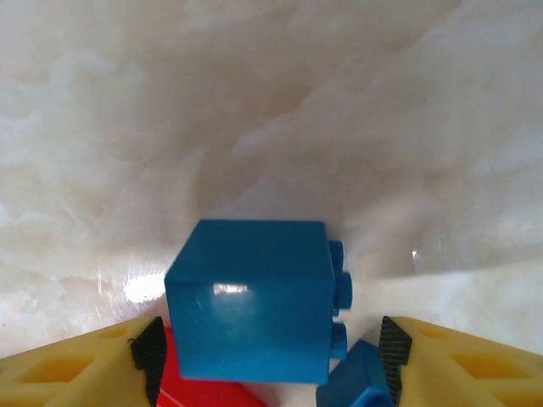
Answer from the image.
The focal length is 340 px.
Q: How wide must the gripper open to fit around the blue lego near (257, 288)? I need it in centimetres.
A: 4.4 cm
Q: Estimate how far from the lens the blue lego near (257, 288) is. I need it in centimetres.
A: 7.5 cm
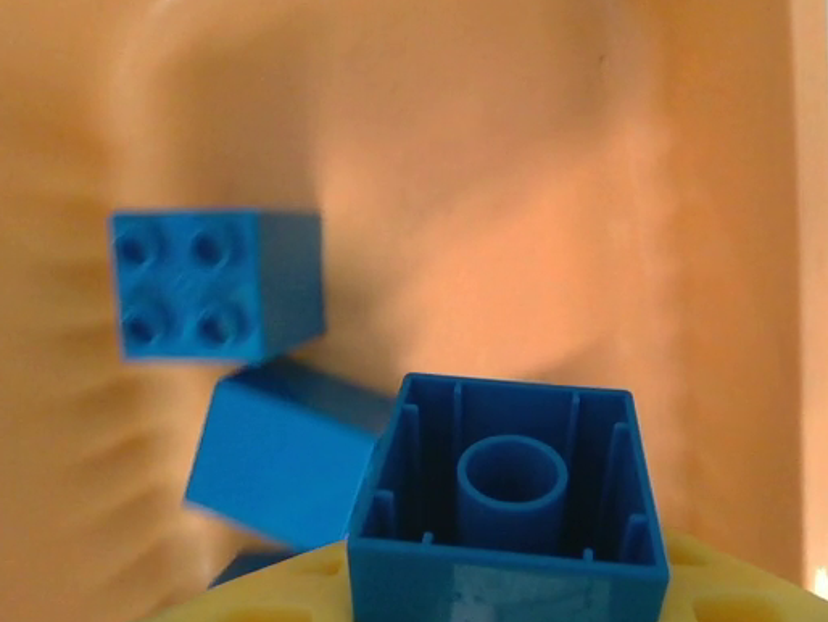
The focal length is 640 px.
Q: How wide must the gripper open to fit around the blue brick near (215, 284)? I need it in centimetres.
A: 3.1 cm
Q: Estimate how far from the lens the orange plastic tub is. I need it in centimetres.
A: 16.0 cm
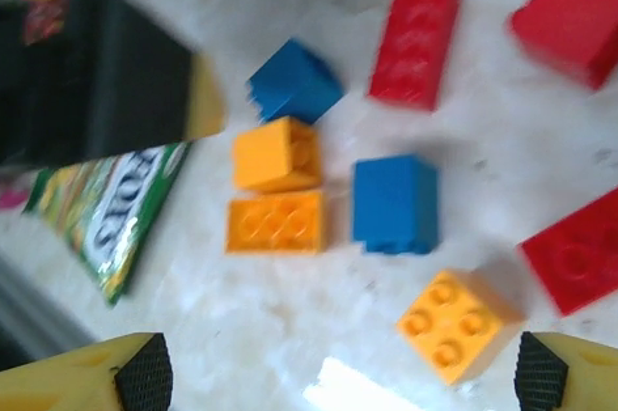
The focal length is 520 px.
Q: How wide must the gripper open to fit around the square yellow brick near (276, 155)? I need it in centimetres.
A: 4.8 cm
Q: Estimate how far from the lens the square yellow brick near (276, 155) is. I need it in centimetres.
A: 27.3 cm
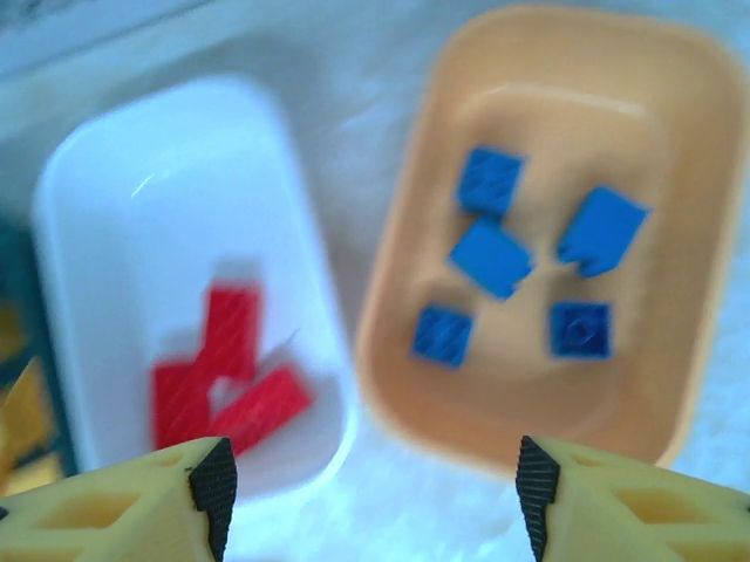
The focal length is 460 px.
Q: Estimate how far from the lens the white container is. I need it in centimetres.
A: 33.2 cm
